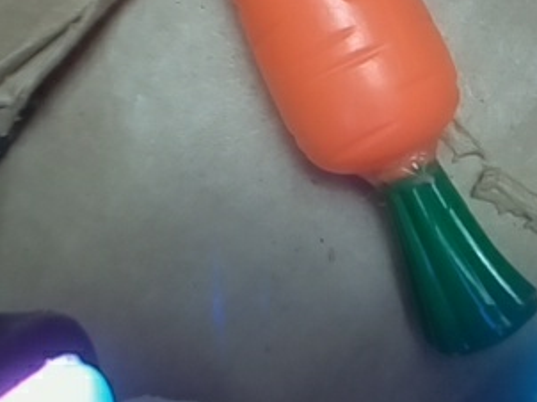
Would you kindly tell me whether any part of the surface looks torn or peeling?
Yes, there are torn or peeling patches on it.
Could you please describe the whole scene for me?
A shiny plastic toy carrot, with an orange body and a ribbed green top, lies on a dull greyish-beige surface that has some torn or peeling patches. The carrot's body runs out of view at the top of the photo. In the lower-left corner there is a dark rounded object with a very bright, bluish-white glowing area.
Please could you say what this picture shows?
It shows a close view of an orange and green plastic toy carrot lying on a worn greyish-beige surface, with a bright glow in the lower-left corner.
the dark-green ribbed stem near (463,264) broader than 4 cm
no
